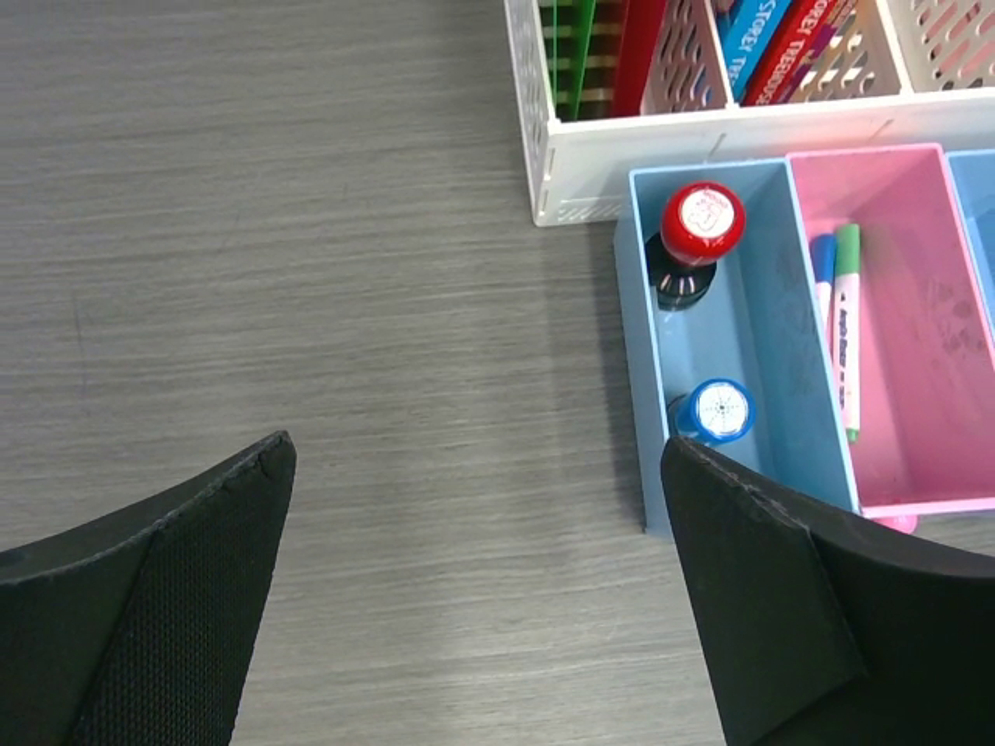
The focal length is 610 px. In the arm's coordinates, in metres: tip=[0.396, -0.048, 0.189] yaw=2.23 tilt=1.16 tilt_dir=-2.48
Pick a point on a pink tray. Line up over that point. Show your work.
Pink tray: pixel (935, 358)
Going straight down, the gripper lands at: (489, 504)
Offset right in the image ≈ 0.214 m
Offset up in the image ≈ 0.064 m
Image right, in the arm's axes = (cos(yaw), sin(yaw)) = (cos(2.23), sin(2.23)) = (-0.612, 0.790)
Image up, in the arm's axes = (-sin(yaw), cos(yaw)) = (-0.790, -0.612)
Move = offset right × image right + offset up × image up = 0.214 × (-0.612, 0.790) + 0.064 × (-0.790, -0.612) = (-0.182, 0.130) m
New position = tip + move = (0.396, -0.048) + (-0.182, 0.130) = (0.214, 0.082) m
Distance to move = √((-0.182)² + 0.130²) = 0.224 m
Already lined up (within 0.02 m)? 0.224 ≥ 0.02, so no
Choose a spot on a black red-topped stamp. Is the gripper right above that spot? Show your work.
Black red-topped stamp: pixel (703, 226)
Going straight down, the gripper lands at: (489, 504)
Offset right in the image ≈ 0.094 m
Offset up in the image ≈ 0.112 m
Image right, in the arm's axes = (cos(yaw), sin(yaw)) = (cos(2.23), sin(2.23)) = (-0.612, 0.790)
Image up, in the arm's axes = (-sin(yaw), cos(yaw)) = (-0.790, -0.612)
Move = offset right × image right + offset up × image up = 0.094 × (-0.612, 0.790) + 0.112 × (-0.790, -0.612) = (-0.146, 0.006) m
New position = tip + move = (0.396, -0.048) + (-0.146, 0.006) = (0.250, -0.042) m
Distance to move = √((-0.146)² + 0.006²) = 0.146 m
Lined up (within 0.02 m)? 0.146 ≥ 0.02, so no
